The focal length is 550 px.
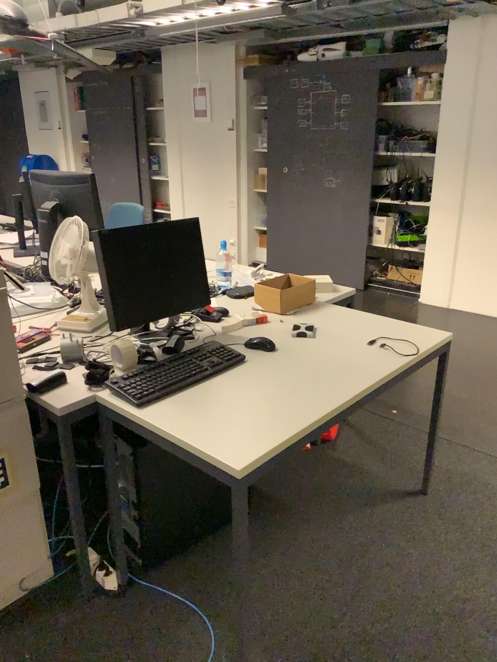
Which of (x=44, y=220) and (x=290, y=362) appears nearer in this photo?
(x=290, y=362)

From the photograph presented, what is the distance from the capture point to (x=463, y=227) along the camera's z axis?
14.3 ft

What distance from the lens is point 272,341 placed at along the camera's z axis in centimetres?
202

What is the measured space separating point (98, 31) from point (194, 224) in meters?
2.54

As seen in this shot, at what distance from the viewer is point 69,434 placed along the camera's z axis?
7.64ft

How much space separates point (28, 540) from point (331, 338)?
1.25 meters

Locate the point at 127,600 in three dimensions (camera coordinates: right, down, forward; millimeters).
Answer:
(-402, 921, 1833)

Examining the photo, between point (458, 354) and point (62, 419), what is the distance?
2.60 meters

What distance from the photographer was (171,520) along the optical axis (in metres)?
1.99

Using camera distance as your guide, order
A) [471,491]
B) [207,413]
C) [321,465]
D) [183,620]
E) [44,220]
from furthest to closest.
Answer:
[44,220], [321,465], [471,491], [183,620], [207,413]

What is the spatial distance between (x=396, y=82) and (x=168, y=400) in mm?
3916

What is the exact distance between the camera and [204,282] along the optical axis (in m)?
2.23

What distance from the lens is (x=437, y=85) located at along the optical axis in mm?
4285

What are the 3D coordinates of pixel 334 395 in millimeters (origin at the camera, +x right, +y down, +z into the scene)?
(258, 215, 1644)

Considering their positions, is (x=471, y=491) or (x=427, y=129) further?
(x=427, y=129)

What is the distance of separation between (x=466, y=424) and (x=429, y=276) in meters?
2.08

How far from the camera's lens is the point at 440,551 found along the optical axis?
2.03 metres

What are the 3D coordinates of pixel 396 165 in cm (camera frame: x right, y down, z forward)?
(131, -140, 485)

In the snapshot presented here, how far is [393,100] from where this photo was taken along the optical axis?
4598 millimetres

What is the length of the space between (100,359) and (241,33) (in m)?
3.19

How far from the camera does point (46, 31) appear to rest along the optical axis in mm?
3918

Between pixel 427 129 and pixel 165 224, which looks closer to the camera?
pixel 165 224

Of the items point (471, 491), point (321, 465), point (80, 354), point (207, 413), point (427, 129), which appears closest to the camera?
point (207, 413)
